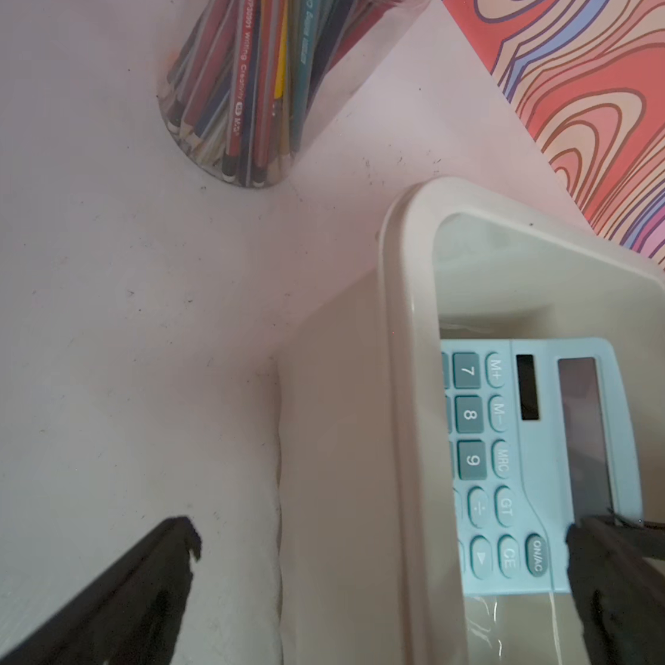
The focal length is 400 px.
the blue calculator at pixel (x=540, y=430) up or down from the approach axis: down
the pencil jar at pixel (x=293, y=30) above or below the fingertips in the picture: above
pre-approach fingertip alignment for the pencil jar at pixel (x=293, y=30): left by 0.034 metres, up by 0.112 metres
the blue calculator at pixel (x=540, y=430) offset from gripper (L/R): right by 0.085 metres
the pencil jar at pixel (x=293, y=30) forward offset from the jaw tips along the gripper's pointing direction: 0.133 metres
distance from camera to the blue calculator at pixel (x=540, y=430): 0.208 metres
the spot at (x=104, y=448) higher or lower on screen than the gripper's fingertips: higher
